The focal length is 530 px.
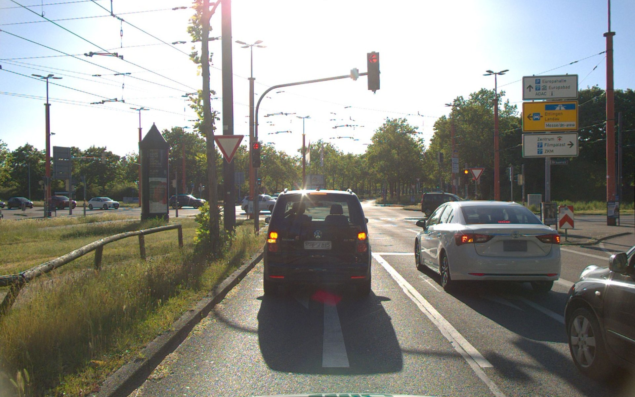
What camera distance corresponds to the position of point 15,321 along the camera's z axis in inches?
188

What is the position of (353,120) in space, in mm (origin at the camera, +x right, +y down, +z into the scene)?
(2083, -4889, 36609)

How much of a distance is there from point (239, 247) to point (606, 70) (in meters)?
25.5

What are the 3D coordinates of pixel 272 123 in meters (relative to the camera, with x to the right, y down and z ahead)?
(-3.83, -5.13, 40.37)

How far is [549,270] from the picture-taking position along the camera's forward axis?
811 cm

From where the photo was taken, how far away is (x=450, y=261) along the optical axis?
887cm

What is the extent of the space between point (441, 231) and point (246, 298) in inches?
145

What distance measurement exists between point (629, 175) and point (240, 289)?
221ft

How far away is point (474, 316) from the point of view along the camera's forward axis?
694 cm

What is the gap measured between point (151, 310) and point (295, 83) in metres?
12.6

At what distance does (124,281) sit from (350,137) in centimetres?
2946

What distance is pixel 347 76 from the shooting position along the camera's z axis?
17.4 meters

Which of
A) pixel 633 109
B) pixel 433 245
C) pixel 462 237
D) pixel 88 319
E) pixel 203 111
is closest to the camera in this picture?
pixel 88 319

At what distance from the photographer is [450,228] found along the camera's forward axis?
900cm

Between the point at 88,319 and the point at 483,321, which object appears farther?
the point at 483,321

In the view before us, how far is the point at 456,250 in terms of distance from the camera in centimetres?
854

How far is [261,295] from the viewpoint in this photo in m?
8.27

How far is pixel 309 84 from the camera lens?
58.2ft

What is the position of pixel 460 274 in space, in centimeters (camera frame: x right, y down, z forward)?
(219, 120, 848)

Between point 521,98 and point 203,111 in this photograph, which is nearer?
point 203,111

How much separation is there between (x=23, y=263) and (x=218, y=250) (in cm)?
431

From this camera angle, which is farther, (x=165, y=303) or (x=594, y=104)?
(x=594, y=104)

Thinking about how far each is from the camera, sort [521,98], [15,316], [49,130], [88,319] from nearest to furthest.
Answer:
[15,316], [88,319], [521,98], [49,130]
